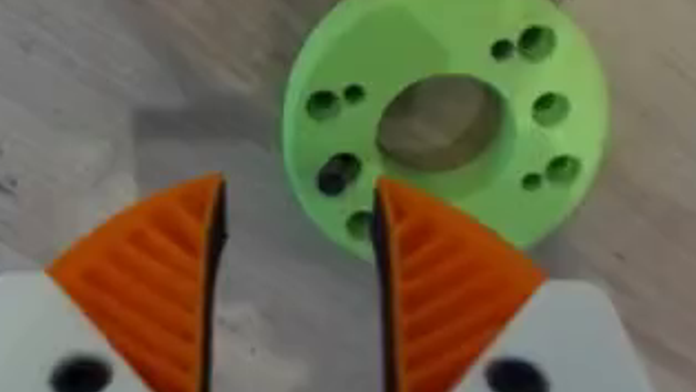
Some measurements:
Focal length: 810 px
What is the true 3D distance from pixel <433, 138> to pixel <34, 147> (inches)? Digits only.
4.7

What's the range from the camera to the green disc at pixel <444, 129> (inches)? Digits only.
9.4

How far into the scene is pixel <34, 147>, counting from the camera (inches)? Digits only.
9.3

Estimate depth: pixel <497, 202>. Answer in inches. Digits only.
9.2

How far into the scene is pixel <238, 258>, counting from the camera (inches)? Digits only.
10.1

